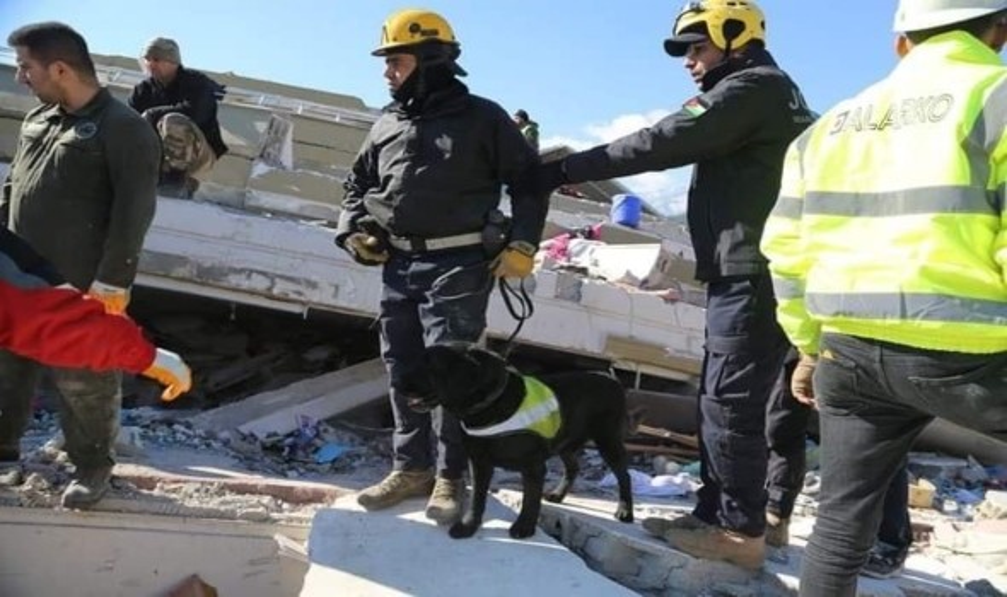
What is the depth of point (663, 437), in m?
5.914
